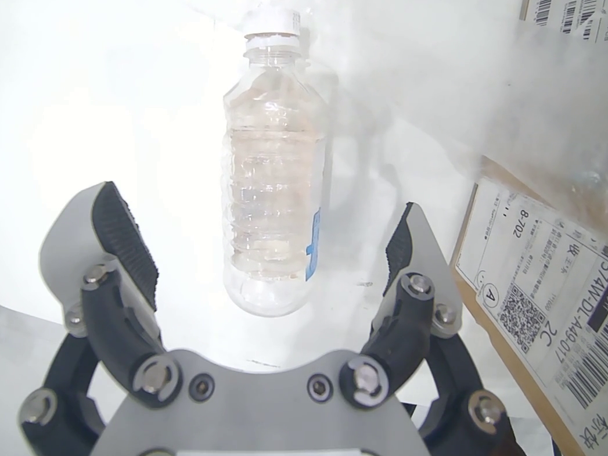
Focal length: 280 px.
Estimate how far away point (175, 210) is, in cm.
23.6
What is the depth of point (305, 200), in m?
0.159
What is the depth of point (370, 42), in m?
0.171
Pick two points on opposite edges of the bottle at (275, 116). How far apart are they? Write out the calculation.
Actual span ≈ 17.4 cm
Edges: (275, 9), (275, 316)
Apparent span = 316 - 9 = 307 px
